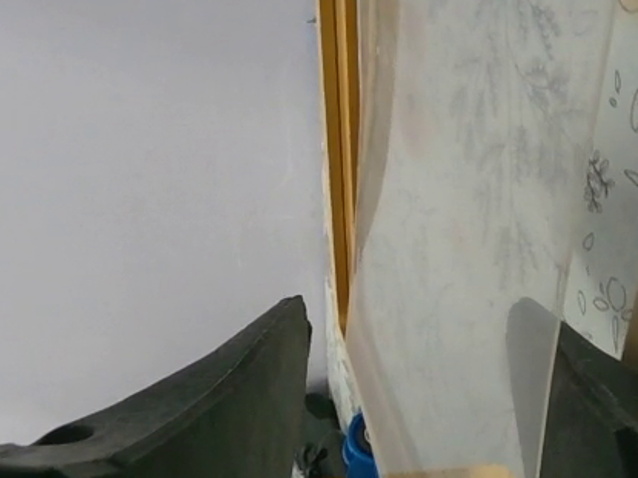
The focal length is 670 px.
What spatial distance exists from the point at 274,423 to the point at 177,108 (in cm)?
46.6

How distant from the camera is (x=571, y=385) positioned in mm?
89

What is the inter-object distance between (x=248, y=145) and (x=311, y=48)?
0.338 ft

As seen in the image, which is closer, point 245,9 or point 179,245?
point 245,9

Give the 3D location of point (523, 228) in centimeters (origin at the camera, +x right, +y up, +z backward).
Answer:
(6.2, 0.3, -19.7)

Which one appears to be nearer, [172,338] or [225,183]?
[225,183]

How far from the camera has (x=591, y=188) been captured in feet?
0.51

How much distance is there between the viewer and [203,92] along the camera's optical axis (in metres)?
0.54

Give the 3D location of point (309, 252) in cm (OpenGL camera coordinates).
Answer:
(-0.7, -1.4, -68.5)

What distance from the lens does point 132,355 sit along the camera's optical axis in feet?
2.41

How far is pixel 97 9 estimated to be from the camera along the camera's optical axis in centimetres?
48.7

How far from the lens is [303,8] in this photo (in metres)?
0.51

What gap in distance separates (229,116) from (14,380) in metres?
0.38

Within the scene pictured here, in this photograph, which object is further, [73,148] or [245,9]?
[73,148]

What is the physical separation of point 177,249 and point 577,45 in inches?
21.09

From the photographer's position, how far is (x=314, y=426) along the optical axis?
2.549ft

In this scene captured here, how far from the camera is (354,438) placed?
1.572 feet

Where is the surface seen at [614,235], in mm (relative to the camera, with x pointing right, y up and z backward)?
(70, 1, -149)

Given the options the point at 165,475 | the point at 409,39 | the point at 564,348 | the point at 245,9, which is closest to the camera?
the point at 165,475

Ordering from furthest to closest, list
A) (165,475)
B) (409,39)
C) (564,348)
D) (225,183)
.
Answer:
(225,183), (409,39), (564,348), (165,475)

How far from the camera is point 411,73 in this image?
0.942 feet

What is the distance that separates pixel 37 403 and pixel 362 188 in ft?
1.65

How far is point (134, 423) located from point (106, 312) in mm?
633
